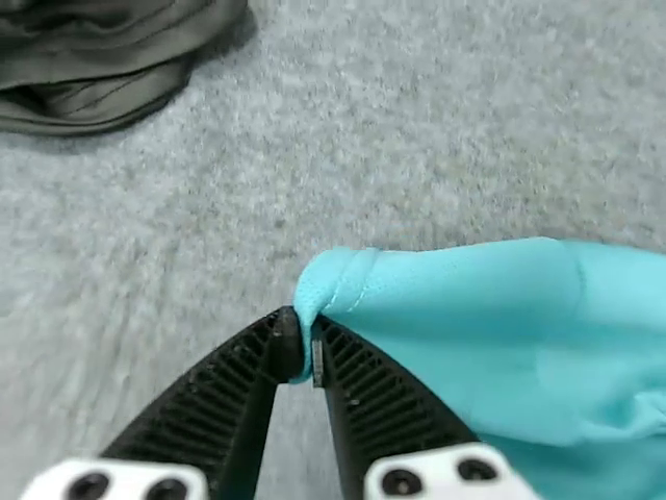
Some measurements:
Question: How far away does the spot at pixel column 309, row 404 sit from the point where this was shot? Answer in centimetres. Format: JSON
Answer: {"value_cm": 18.5}

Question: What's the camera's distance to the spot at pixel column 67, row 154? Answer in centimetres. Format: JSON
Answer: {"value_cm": 20.5}

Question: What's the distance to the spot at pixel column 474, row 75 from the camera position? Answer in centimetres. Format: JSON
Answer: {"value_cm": 21.5}

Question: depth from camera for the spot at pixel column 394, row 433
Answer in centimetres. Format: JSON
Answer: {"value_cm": 8.5}

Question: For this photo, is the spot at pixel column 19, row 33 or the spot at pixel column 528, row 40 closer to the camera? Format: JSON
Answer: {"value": "spot at pixel column 19, row 33"}

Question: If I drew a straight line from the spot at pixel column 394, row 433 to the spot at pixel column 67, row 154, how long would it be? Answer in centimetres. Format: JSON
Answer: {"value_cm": 18.6}

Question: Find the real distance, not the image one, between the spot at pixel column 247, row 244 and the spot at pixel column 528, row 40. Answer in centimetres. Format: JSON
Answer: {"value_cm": 15.9}

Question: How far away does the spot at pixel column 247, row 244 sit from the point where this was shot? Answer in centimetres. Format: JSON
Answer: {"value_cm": 19.9}

